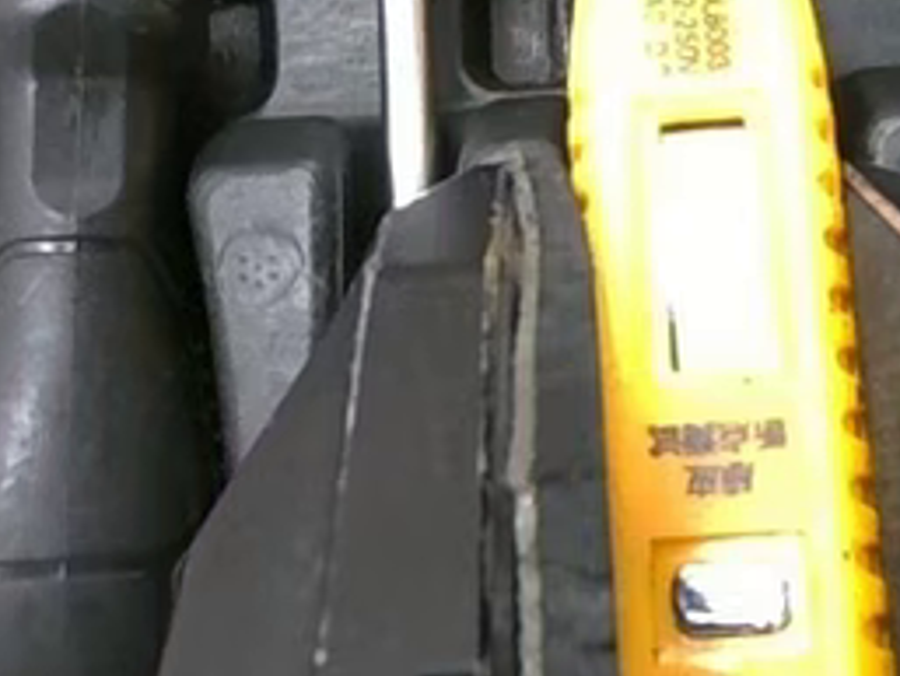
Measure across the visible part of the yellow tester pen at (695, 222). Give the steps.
True span ≈ 1.7 cm
Endpoints: (591, 230), (842, 211)
Span in the image = √((842 - 591)² + (230 - 211)²) = 252 px
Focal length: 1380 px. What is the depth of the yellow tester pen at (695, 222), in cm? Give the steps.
Distance = focal length · true span / span in the image = 1380 · 1.7 / 252 = 9.3 cm
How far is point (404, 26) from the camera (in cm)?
10.5
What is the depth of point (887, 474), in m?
0.083
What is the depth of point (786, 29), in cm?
9.5
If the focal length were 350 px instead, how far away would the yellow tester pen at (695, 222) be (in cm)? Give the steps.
Distance = focal length · true span / span in the image = 350 · 1.7 / 252 = 2.4 cm
